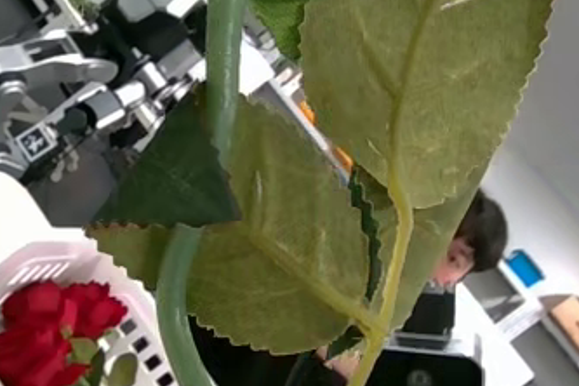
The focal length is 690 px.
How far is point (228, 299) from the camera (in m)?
0.112
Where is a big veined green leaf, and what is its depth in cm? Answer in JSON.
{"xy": [439, 9], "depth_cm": 10.1}
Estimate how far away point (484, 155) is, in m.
0.111
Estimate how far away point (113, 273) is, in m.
0.802
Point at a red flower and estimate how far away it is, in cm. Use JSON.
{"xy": [26, 364], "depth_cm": 57.3}
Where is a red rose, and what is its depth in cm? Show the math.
Position in the image: (96, 310)
Endpoints: (92, 283), (102, 334)
Apparent span = sqrt((102 - 92)^2 + (334 - 283)^2) = 52 px
True span: about 5.7 cm
Depth = focal length * true span / apparent span = 690 * 5.7 / 52 = 75.6 cm
